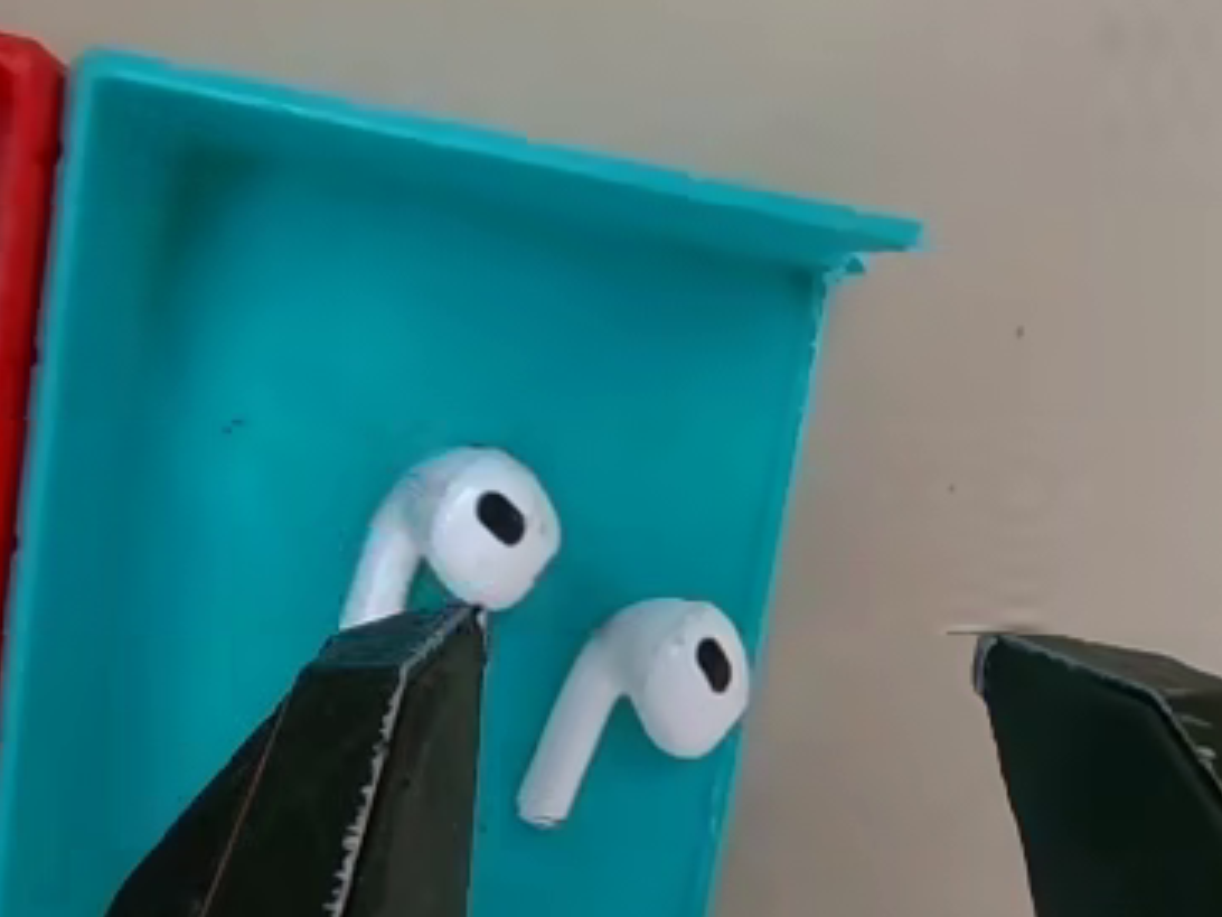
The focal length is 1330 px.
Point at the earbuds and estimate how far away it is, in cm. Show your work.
Pixel: (656, 676)
Endpoints: (541, 740), (745, 645)
Size in the image = √((745 − 541)² + (740 − 645)²) = 225 px
True size ≈ 2.4 cm
Distance = focal length × true size ÷ size in the image = 1330 × 2.4 ÷ 225 = 14.2 cm
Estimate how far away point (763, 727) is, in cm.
14.5
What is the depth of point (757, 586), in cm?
14.4
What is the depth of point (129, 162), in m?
0.11
